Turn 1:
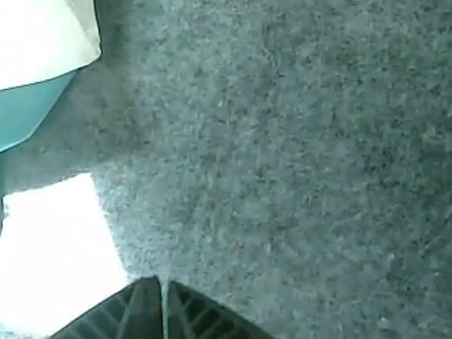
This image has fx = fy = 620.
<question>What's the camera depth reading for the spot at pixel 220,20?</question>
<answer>approx. 28.8 centimeters</answer>
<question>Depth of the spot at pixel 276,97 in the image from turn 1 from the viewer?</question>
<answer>approx. 28.5 centimeters</answer>
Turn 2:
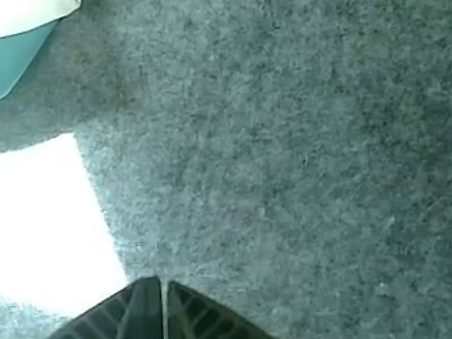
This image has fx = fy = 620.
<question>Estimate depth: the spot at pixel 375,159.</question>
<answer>approx. 26.7 centimeters</answer>
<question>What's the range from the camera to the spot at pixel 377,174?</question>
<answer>approx. 26.7 centimeters</answer>
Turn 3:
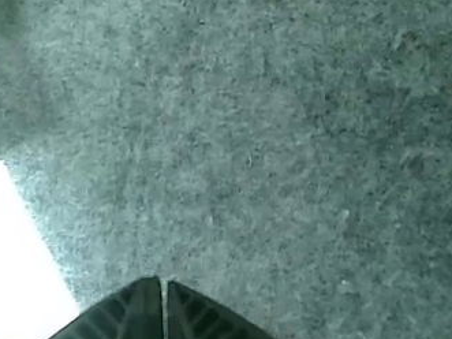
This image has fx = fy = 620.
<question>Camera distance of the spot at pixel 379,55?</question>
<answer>approx. 25.0 centimeters</answer>
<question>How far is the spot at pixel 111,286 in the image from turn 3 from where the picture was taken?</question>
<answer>approx. 25.2 centimeters</answer>
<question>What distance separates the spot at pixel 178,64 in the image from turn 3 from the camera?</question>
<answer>approx. 24.9 centimeters</answer>
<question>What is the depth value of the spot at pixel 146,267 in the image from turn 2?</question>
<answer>approx. 26.7 centimeters</answer>
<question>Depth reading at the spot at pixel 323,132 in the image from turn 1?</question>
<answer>approx. 28.4 centimeters</answer>
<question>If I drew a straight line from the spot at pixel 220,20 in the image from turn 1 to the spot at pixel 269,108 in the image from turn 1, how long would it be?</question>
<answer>approx. 4.7 centimeters</answer>
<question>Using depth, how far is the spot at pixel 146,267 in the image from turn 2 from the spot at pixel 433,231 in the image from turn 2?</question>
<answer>approx. 12.4 centimeters</answer>
